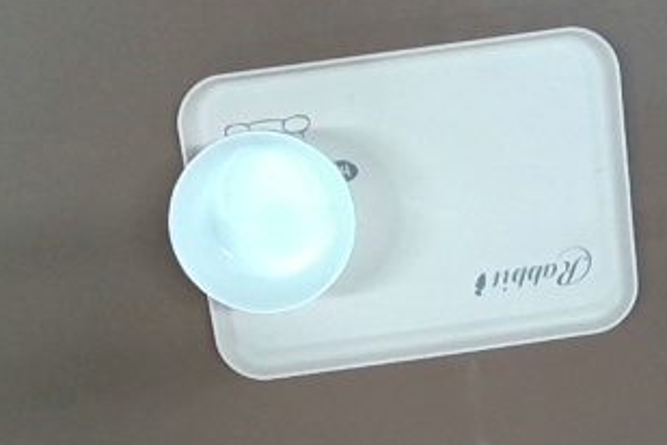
[request] Test: the white bowl at 264,221 width greater than 6 cm? Reply YES or NO.
[reply] YES.
